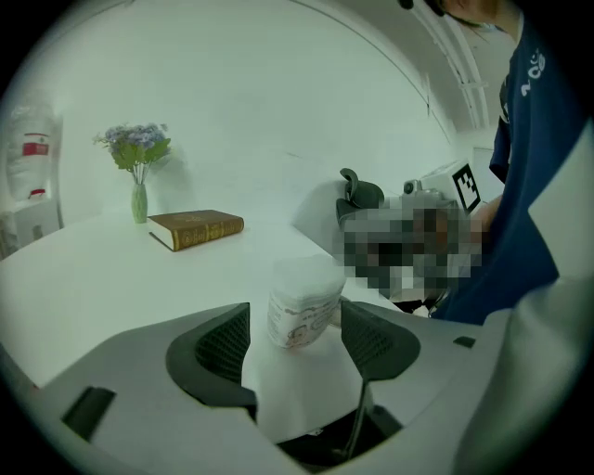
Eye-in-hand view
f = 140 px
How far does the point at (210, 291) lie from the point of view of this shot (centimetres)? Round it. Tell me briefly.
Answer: Roughly 17cm.
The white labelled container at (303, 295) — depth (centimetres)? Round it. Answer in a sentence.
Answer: Its depth is about 10cm.
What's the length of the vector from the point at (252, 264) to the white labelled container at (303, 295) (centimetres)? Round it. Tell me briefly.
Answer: Just about 19cm.
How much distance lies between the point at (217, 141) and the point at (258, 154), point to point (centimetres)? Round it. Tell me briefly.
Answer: Approximately 17cm.
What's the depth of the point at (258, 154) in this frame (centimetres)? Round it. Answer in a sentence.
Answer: It's about 51cm away.
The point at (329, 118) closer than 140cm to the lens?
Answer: Yes.
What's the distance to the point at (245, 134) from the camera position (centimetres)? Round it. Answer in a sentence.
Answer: I'd say 47cm.
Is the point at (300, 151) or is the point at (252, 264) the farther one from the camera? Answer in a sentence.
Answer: That's the point at (300, 151).
